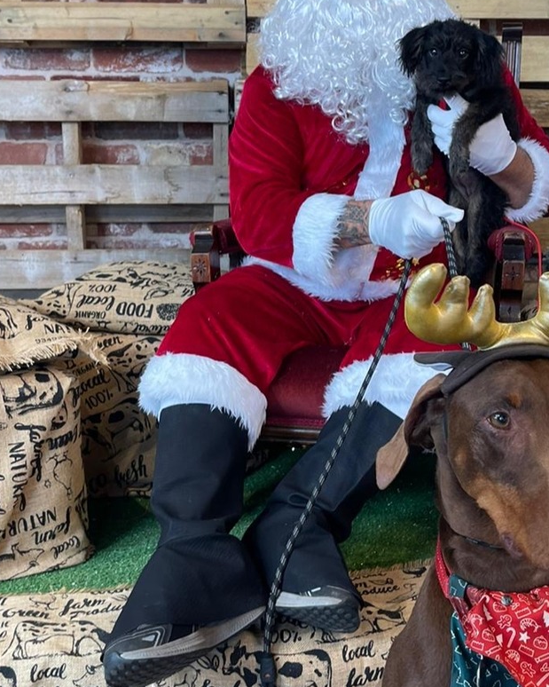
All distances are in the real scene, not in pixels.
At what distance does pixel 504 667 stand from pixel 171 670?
0.56 metres

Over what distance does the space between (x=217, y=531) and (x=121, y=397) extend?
819 millimetres

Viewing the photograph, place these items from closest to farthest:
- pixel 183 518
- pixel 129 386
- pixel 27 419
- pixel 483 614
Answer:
1. pixel 483 614
2. pixel 183 518
3. pixel 27 419
4. pixel 129 386

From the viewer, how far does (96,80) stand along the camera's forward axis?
2.90 meters

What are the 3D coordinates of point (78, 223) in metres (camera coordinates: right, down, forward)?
(-0.69, -0.42, 2.93)

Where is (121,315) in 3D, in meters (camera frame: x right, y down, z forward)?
(-0.40, -0.08, 2.22)

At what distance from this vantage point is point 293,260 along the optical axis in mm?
1780

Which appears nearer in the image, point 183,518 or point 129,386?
point 183,518

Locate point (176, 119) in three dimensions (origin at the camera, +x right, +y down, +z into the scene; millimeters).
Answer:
(-341, -777, 2855)

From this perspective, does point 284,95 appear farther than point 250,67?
No

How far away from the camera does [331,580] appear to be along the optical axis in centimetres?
140

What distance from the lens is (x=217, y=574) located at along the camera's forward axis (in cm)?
137

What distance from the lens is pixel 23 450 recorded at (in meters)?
1.84

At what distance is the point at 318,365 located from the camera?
5.93 feet

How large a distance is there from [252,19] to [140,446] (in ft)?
5.14

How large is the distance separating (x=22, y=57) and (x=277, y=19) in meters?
1.26

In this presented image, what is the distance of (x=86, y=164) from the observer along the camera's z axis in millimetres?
2902

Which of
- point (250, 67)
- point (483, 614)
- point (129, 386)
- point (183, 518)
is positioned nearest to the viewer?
point (483, 614)

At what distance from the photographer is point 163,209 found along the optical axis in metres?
3.00

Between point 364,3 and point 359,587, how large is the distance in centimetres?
128

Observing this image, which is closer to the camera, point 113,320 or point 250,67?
point 113,320

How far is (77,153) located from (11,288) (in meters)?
0.54

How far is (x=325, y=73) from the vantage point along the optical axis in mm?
1881
